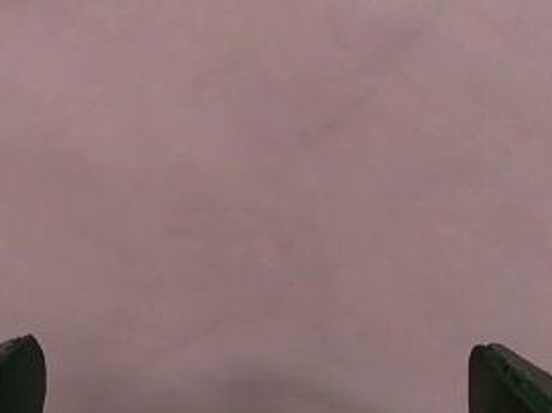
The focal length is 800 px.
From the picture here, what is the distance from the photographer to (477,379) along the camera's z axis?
14.2cm

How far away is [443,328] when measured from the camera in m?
0.26

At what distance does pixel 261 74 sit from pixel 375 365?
0.324 ft

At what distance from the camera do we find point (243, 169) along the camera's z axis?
0.25m

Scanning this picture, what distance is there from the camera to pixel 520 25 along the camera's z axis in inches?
11.08

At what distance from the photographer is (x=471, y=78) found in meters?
0.27

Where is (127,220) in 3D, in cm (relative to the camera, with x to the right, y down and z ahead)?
(-4.4, 0.4, 23.7)

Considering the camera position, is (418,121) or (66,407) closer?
(66,407)

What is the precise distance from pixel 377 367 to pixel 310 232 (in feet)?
0.16

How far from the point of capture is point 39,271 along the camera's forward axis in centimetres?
22.8

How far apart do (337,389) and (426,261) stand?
52mm

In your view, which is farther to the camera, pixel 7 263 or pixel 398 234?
pixel 398 234

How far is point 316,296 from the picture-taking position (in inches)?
9.89

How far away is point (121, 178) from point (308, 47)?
73 mm

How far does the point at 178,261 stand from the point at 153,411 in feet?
0.15

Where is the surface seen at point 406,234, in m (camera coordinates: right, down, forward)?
(0.043, 0.010, 0.262)

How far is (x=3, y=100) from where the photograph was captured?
0.755 ft

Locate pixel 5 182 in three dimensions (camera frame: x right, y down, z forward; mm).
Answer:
(-77, -7, 228)

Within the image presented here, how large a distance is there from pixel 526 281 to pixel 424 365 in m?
0.05

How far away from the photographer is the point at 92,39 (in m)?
0.24
